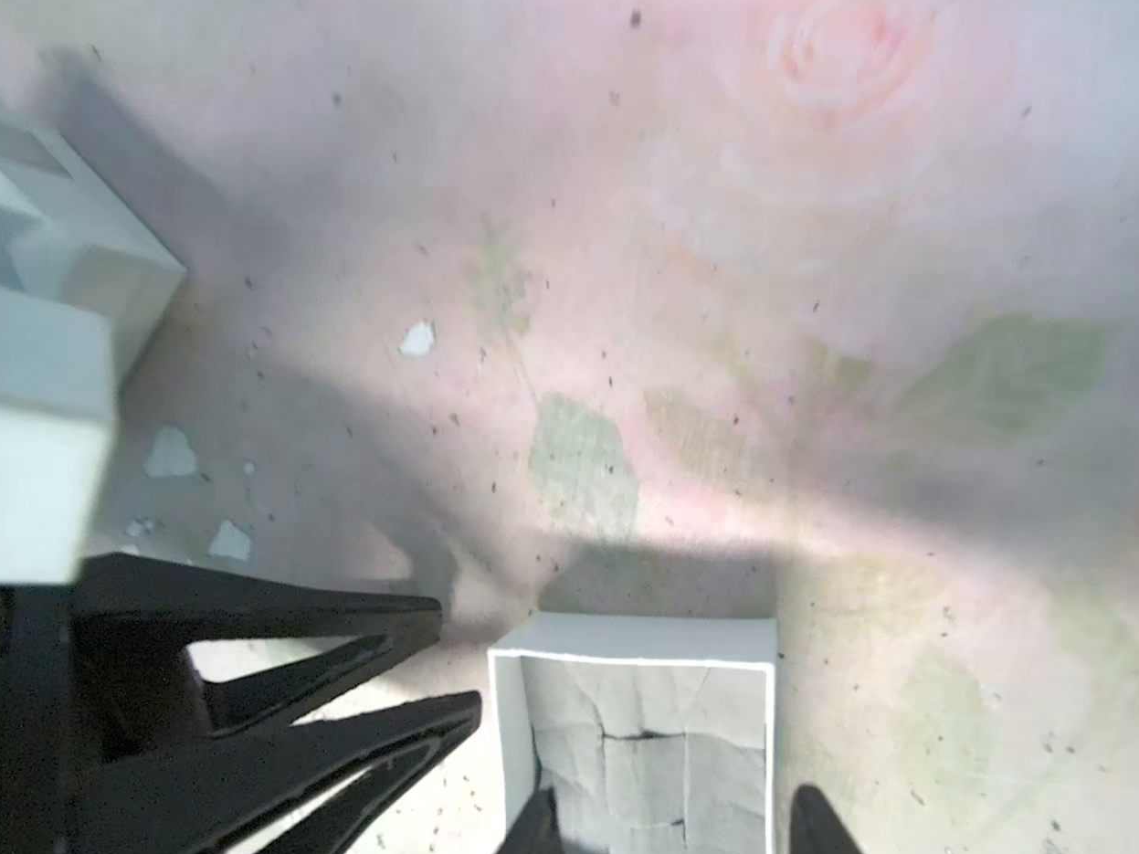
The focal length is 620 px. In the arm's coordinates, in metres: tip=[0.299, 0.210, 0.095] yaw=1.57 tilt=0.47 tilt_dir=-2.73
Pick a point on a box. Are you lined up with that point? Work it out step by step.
Box: at (582, 637)
Going straight down, the gripper lands at: (713, 664)
Gap right in the image ≈ -0.037 m
Gap up in the image ≈ 0.003 m
Image right, in the arm's axes = (cos(yaw), sin(yaw)) = (cos(1.57), sin(1.57)) = (0.001, 1.000)
Image up, in the arm's axes = (-sin(yaw), cos(yaw)) = (-1.000, 0.001)
Move = gap right × image right + gap up × image up = -0.037 × (0.001, 1.000) + 0.003 × (-1.000, 0.001) = (-0.003, -0.037) m
Goal = tip + move = (0.299, 0.210) + (-0.003, -0.037) = (0.296, 0.173) m
Distance to move = √((-0.003)² + (-0.037)²) = 0.037 m
Lined up (within 0.02 m)? 0.037 ≥ 0.02, so no
